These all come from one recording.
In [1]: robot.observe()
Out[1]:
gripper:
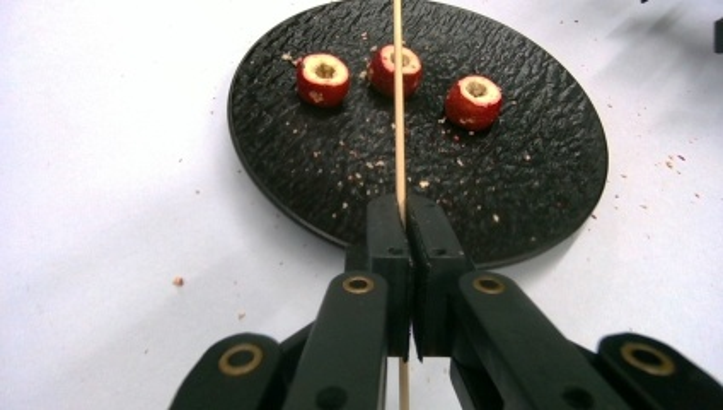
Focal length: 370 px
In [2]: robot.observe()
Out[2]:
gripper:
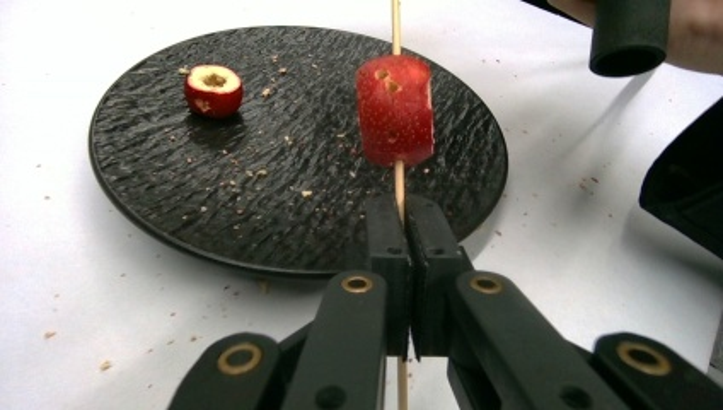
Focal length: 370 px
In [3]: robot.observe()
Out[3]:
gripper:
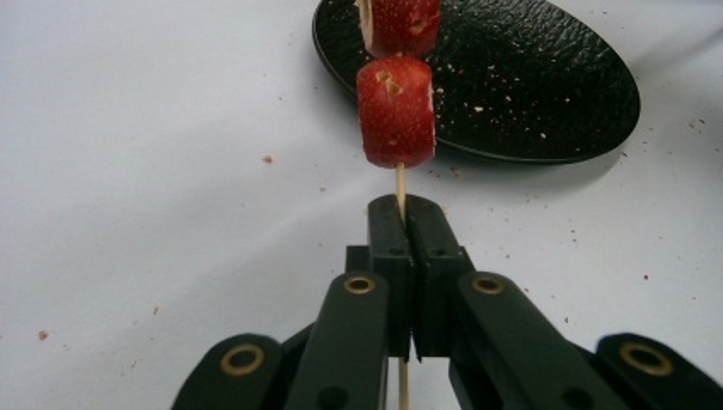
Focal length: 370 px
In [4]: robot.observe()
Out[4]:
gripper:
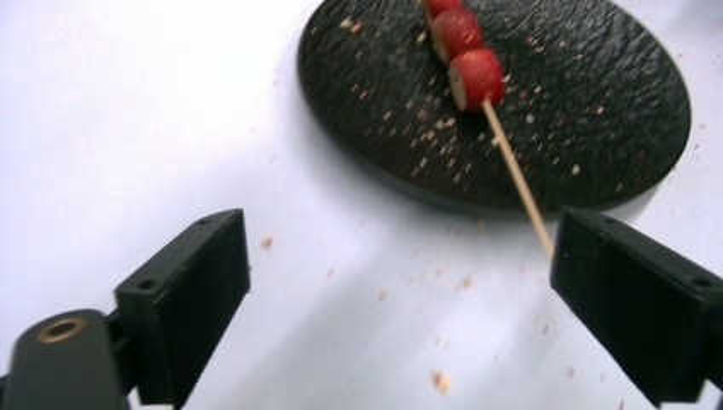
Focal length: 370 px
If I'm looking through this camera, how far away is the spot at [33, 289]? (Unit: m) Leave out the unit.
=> 0.154
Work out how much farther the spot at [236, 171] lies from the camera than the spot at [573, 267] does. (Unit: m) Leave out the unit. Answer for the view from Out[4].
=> 0.096
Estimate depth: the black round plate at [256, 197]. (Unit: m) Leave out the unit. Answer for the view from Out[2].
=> 0.165
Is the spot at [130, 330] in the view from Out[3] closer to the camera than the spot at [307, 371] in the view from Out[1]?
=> No.
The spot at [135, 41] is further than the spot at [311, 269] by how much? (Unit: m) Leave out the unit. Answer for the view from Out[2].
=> 0.135
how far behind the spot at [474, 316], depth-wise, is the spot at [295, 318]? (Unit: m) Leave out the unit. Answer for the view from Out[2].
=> 0.078
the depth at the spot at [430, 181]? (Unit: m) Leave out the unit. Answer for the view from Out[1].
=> 0.192
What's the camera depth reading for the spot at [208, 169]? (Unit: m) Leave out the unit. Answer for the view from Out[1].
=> 0.195
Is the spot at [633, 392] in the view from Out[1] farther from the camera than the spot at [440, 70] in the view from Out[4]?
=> No.
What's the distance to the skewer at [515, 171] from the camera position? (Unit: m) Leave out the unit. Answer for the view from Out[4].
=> 0.171
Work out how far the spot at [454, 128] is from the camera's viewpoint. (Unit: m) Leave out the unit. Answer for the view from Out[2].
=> 0.217
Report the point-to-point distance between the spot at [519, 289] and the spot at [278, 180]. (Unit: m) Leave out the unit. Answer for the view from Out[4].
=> 0.122
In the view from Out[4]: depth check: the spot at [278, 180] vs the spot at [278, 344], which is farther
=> spot at [278, 180]
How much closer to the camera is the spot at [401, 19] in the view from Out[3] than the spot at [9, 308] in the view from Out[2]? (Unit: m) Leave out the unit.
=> 0.037
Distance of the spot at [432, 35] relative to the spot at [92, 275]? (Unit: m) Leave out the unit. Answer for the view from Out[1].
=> 0.243
